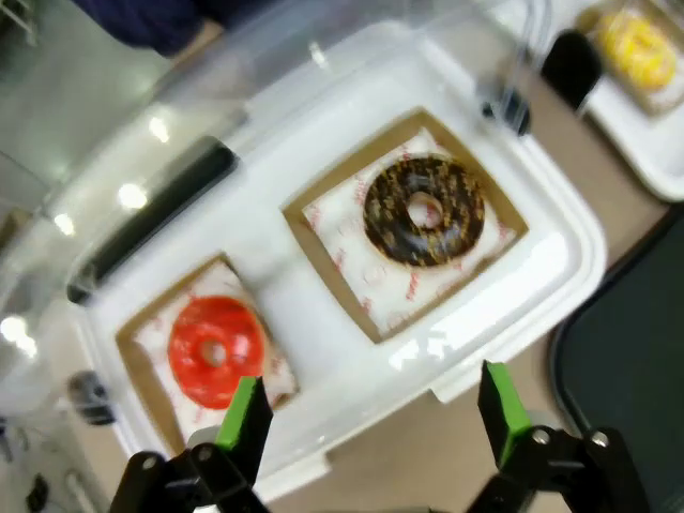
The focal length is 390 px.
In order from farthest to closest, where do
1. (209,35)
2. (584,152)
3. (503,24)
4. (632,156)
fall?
(209,35), (503,24), (584,152), (632,156)

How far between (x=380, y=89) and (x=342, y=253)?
15.8 cm

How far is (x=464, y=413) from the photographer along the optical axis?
10.97 inches

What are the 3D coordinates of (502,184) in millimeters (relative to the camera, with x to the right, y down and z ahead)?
(132, -59, 297)

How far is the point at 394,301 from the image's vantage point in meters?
0.295

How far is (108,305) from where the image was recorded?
357mm

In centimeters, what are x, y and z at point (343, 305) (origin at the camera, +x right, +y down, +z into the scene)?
(0.1, 3.6, 28.4)

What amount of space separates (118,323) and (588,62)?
1.640ft

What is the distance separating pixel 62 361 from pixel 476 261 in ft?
1.486

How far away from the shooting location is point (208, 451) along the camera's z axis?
3.63 inches

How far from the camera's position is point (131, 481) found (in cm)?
7.9

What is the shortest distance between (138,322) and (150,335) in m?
0.019

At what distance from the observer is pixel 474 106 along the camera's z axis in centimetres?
29.5

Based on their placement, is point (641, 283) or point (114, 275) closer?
point (641, 283)

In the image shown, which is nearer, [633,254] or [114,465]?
[633,254]

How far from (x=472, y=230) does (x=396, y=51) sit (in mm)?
193

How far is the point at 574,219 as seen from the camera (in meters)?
0.265

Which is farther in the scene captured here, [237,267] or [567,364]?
[237,267]

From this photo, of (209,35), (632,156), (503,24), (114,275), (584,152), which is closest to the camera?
(632,156)

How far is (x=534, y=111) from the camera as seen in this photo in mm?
309

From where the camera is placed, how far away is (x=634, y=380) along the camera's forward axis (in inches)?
9.90

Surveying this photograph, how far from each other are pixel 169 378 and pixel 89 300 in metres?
0.133

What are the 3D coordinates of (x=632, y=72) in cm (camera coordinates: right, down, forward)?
(27.6, -17.7, 26.5)
